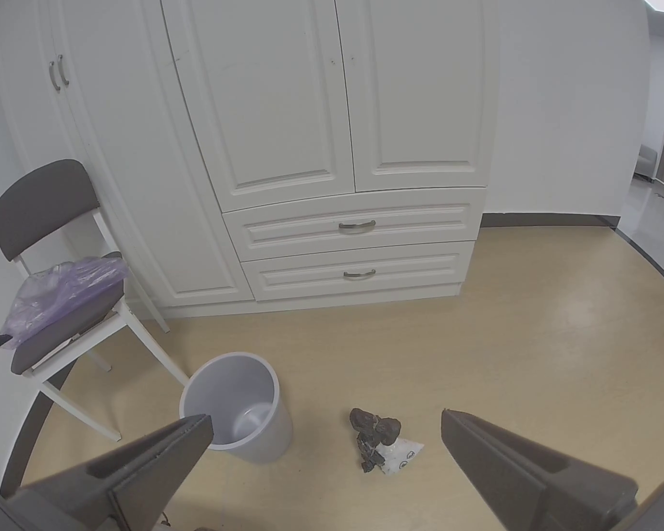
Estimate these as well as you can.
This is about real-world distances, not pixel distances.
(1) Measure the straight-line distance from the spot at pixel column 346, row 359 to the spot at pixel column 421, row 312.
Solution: Roughly 33.8 cm.
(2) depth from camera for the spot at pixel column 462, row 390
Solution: Roughly 62.4 cm.
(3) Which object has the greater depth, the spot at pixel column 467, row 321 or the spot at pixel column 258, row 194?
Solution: The spot at pixel column 467, row 321.
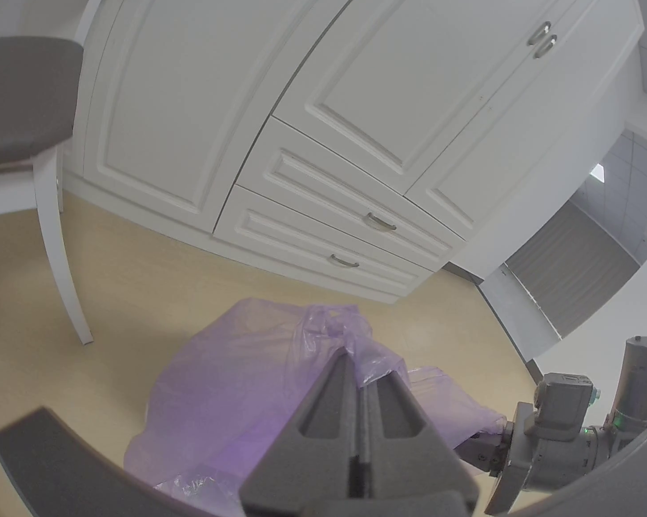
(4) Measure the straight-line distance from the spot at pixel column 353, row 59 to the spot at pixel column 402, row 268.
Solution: Roughly 68.7 cm.
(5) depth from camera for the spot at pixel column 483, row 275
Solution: Roughly 205.2 cm.
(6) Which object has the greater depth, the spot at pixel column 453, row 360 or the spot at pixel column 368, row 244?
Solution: The spot at pixel column 453, row 360.
